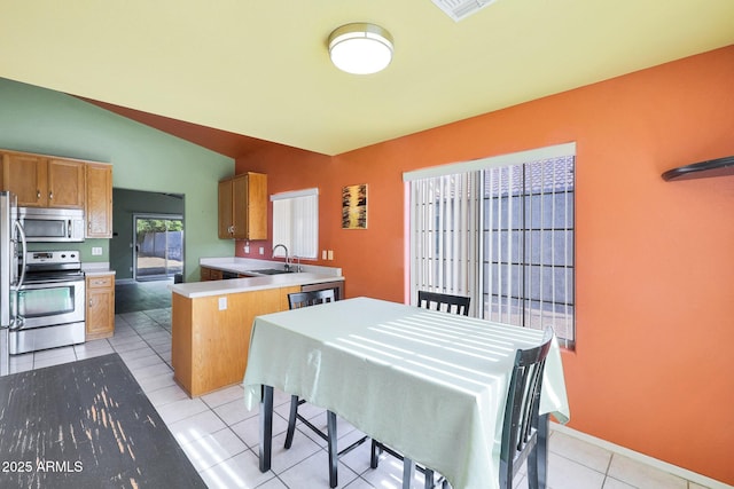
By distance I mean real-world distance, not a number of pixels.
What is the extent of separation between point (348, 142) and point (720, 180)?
9.45 feet

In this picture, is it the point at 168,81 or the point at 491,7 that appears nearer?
the point at 491,7

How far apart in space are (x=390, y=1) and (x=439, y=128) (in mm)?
1661

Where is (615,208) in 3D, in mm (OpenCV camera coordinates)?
(1634, -234, 2088)

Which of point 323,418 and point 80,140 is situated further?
point 80,140

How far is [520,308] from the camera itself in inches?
102

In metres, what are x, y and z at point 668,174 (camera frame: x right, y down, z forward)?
(1.71, -0.40, 1.80)

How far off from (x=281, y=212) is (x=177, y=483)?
4.48 m

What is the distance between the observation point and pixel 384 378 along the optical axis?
127 cm

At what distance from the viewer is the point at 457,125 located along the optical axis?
2855mm

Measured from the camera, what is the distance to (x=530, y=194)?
8.27ft

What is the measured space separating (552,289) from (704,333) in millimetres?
831

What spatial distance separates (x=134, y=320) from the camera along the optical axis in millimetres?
5004

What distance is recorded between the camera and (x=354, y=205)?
375 centimetres

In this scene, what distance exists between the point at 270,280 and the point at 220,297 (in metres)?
0.66

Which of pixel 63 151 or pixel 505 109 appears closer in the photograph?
pixel 505 109

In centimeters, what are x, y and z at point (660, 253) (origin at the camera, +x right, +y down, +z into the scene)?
(179, 6, 193)

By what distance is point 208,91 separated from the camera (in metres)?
2.28

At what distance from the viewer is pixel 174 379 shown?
299cm

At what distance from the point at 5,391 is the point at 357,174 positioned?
3.19 meters

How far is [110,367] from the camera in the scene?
4.01ft

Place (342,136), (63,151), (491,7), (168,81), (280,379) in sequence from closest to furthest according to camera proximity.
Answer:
(491,7), (280,379), (168,81), (342,136), (63,151)

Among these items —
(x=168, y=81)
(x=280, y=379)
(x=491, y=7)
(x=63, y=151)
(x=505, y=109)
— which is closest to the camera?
(x=491, y=7)
